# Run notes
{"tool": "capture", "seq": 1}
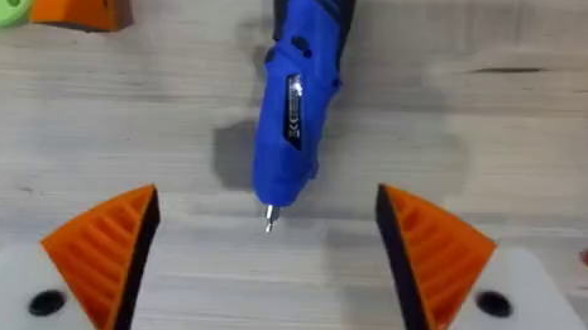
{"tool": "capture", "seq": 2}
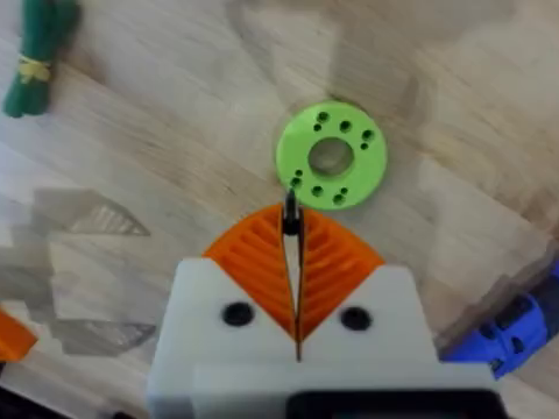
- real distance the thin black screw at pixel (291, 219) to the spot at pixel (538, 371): 39 cm.
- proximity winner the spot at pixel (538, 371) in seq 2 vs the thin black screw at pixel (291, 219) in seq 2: The thin black screw at pixel (291, 219) in seq 2.
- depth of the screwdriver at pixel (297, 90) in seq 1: 31 cm.
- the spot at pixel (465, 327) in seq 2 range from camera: 42 cm.
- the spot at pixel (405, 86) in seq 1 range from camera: 36 cm.
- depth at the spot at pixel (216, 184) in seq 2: 38 cm.
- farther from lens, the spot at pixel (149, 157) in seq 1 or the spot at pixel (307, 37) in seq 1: The spot at pixel (149, 157) in seq 1.
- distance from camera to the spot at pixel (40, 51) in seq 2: 32 cm.
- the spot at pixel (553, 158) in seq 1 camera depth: 37 cm.
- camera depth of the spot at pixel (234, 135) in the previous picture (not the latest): 36 cm.
